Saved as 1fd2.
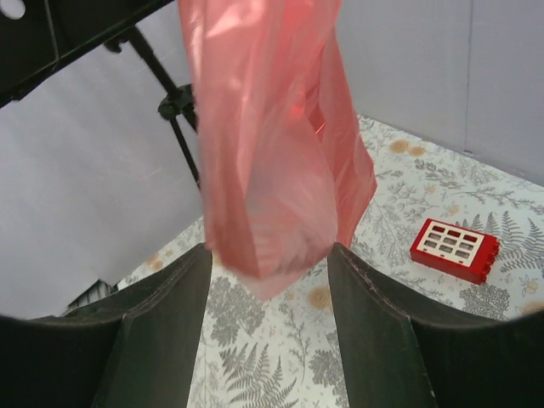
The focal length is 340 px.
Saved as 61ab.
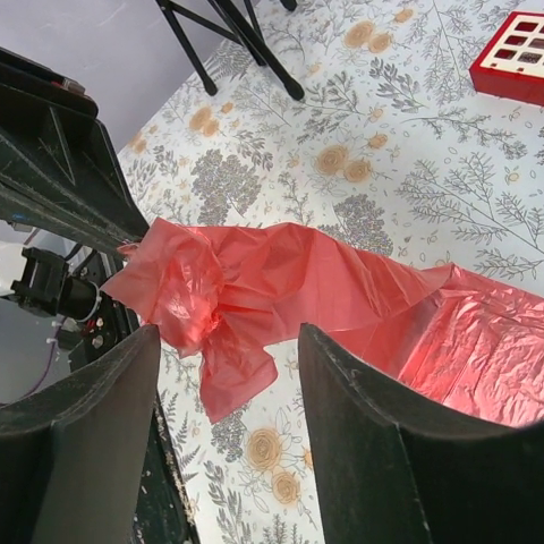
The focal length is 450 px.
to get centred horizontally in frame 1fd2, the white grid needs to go left.
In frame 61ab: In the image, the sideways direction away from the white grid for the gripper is left.
